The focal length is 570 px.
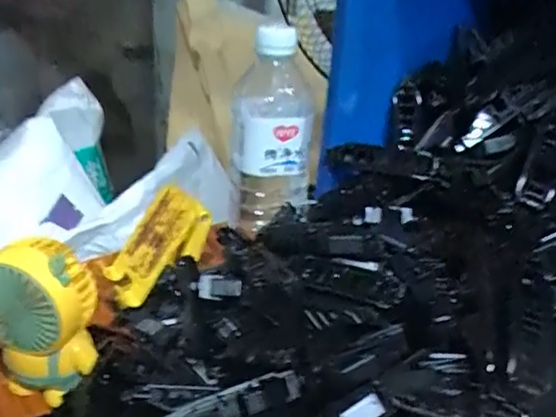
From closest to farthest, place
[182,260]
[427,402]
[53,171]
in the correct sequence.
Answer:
[427,402] < [182,260] < [53,171]

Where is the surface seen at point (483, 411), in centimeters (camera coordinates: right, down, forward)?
(9.3, 9.2, 25.6)

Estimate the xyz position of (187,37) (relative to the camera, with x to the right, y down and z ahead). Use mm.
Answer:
(-179, -341, 1130)

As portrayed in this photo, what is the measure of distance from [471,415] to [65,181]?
0.845 m

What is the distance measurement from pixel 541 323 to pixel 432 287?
0.192ft

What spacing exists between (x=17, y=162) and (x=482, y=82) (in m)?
0.785

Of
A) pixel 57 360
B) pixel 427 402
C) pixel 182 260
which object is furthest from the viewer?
pixel 182 260

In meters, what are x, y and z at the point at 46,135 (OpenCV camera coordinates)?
(-0.390, -0.122, 0.957)

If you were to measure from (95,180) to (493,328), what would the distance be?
872 mm

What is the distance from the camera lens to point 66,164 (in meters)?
0.965

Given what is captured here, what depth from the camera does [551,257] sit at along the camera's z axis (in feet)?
1.001

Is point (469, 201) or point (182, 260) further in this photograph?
point (182, 260)

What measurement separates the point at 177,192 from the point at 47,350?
6.18 inches

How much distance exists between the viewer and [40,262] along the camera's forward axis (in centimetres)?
32.1

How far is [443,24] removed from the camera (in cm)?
45.7

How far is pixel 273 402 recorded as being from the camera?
0.310 metres

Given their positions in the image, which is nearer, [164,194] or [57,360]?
[57,360]

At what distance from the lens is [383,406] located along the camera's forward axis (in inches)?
11.17

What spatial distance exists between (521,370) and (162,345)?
0.663 feet

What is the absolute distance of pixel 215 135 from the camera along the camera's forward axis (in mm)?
1011

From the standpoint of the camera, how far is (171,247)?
43.4cm

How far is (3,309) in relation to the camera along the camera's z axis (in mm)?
329

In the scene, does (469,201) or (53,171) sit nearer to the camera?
(469,201)
